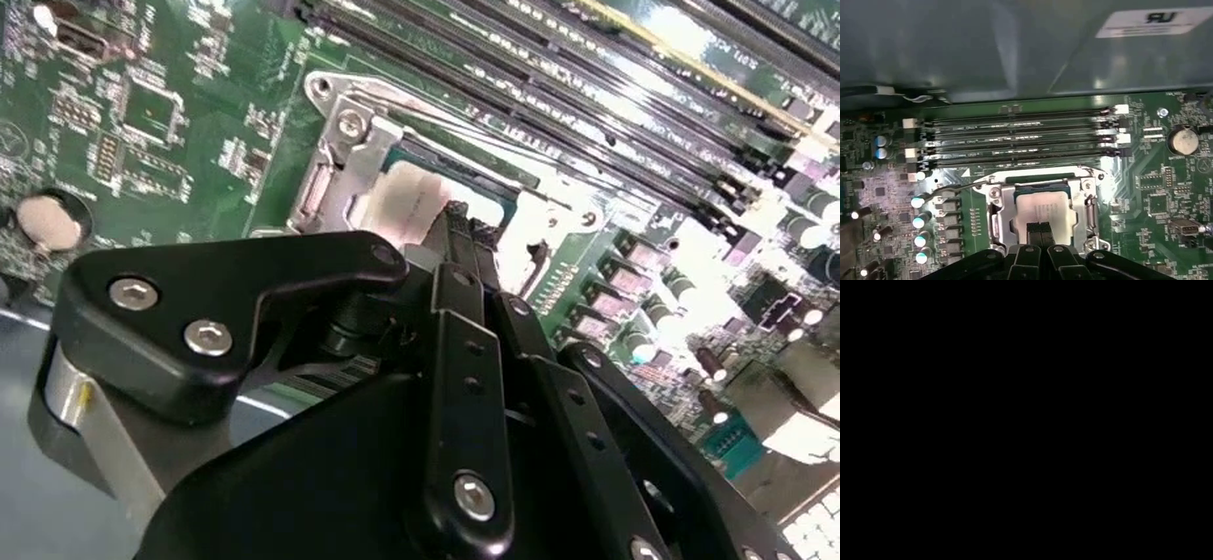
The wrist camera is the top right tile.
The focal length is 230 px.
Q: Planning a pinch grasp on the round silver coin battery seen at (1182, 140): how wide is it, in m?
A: It's about 0.020 m across.
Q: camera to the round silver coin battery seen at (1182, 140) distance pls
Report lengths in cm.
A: About 17.5 cm from the camera.
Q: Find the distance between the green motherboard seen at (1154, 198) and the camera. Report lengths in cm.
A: It's 18.1 cm away.
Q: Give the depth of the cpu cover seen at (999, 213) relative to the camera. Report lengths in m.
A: That's 0.168 m.
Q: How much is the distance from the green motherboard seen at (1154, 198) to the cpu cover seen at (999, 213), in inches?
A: That's roughly 4.8 in.
